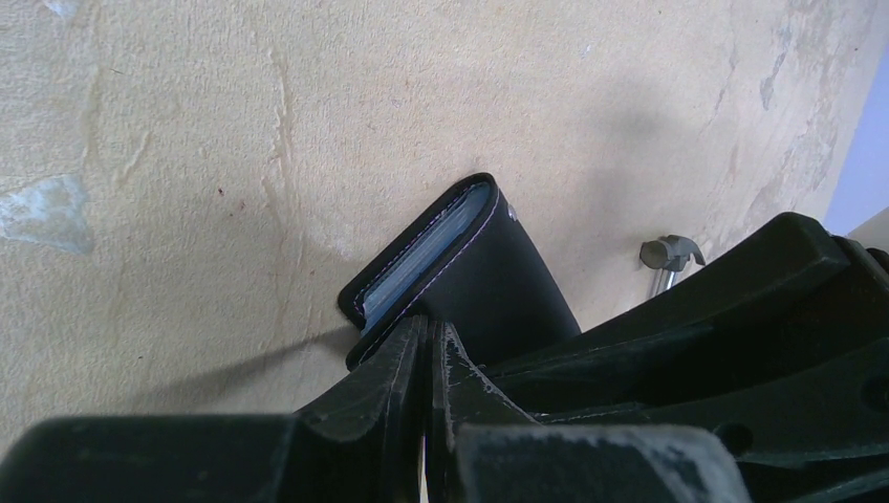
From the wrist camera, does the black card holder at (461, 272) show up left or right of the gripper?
Right.
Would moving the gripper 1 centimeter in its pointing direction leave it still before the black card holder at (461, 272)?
Yes.
